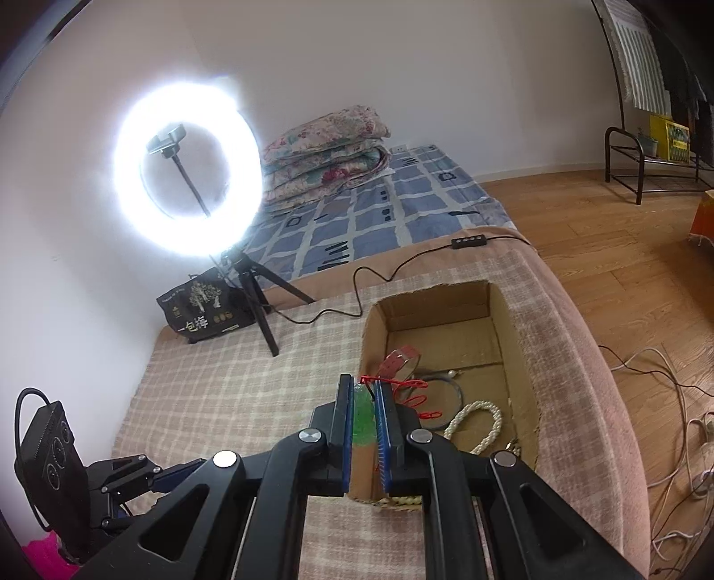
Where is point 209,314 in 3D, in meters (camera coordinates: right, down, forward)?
(-0.333, 0.011, 0.549)

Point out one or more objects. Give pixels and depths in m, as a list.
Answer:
- green pendant (364,417): 0.117 m

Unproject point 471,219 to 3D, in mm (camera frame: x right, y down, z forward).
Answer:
(266, -213, 587)

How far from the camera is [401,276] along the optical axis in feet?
1.633

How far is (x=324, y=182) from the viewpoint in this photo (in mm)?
1042

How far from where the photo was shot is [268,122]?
121.5cm

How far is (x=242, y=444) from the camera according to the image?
351mm

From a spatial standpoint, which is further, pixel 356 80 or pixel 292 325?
pixel 356 80

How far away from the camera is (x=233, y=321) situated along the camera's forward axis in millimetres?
556

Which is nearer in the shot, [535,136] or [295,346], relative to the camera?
[295,346]

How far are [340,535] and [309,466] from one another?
25.0 cm

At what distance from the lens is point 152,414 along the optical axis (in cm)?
46.1

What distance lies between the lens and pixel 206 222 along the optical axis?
1.186 feet

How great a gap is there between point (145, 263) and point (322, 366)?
28.22 inches

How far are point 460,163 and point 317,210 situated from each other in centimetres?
96.9

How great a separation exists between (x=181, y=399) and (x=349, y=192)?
91.3 cm

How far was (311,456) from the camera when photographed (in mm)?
72

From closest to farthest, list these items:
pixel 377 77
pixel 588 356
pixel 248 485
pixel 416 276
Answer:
pixel 248 485 → pixel 588 356 → pixel 416 276 → pixel 377 77
